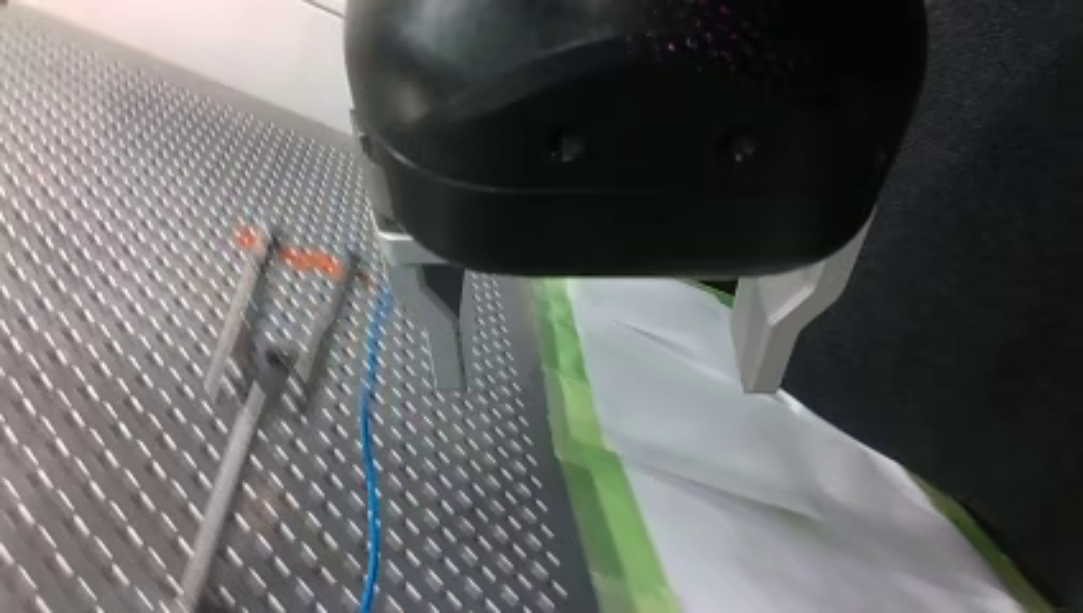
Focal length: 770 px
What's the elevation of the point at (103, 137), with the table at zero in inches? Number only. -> 0.0
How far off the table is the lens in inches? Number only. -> 10.8
